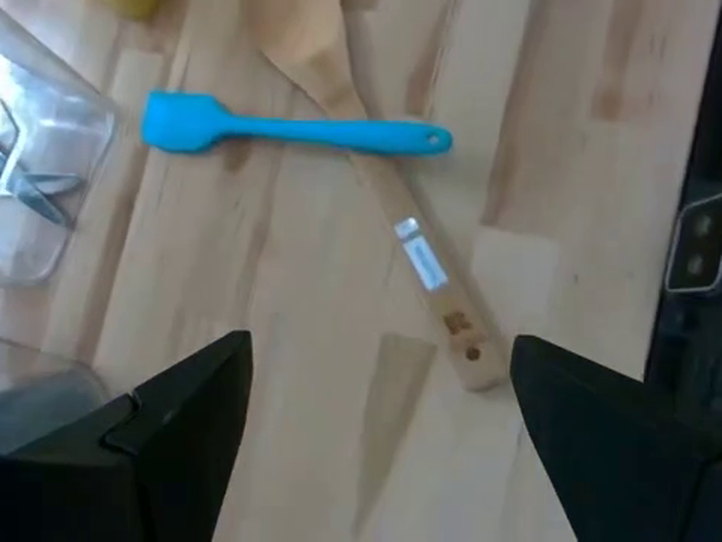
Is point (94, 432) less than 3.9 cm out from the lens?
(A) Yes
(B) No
B
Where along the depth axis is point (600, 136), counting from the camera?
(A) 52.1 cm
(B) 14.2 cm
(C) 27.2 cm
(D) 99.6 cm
C
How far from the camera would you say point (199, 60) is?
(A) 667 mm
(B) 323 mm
B
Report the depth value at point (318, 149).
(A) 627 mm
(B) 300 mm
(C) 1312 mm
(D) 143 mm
B
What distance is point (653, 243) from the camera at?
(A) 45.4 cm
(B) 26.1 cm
B
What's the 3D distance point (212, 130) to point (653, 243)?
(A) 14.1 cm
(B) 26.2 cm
B
